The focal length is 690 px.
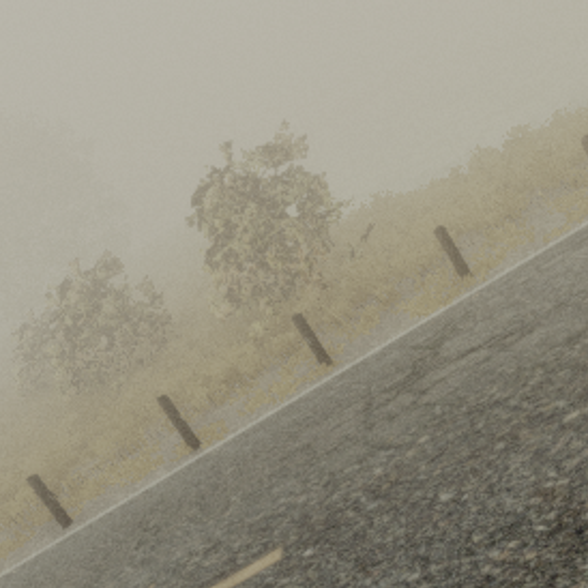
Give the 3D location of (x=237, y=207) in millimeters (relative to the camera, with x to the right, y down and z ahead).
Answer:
(-1242, -1898, 14517)

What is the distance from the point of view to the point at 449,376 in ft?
26.2

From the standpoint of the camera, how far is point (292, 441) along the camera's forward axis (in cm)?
892

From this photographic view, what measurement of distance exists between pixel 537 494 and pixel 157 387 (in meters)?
10.8

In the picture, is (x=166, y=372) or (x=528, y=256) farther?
(x=166, y=372)

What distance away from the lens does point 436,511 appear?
238 inches

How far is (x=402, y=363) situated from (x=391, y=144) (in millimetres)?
24771

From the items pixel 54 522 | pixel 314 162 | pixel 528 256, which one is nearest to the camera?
pixel 528 256

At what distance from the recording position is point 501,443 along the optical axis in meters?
6.36

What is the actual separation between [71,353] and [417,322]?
438 inches

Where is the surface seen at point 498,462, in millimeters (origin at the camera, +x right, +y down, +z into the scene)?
(1759, 1430, 6144)

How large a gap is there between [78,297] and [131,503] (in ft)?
25.9

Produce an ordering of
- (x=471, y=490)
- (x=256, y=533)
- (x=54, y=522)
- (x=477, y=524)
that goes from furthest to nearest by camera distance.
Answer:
(x=54, y=522), (x=256, y=533), (x=471, y=490), (x=477, y=524)

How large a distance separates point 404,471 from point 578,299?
2.88 meters

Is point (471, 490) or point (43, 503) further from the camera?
point (43, 503)

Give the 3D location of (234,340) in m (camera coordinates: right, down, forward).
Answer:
(-1.36, 0.98, 15.52)

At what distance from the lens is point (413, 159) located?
25570 millimetres

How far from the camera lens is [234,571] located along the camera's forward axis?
698 centimetres

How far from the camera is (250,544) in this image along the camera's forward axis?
7.28 metres

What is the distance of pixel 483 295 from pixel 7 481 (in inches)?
403

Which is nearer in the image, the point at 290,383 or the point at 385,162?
the point at 290,383
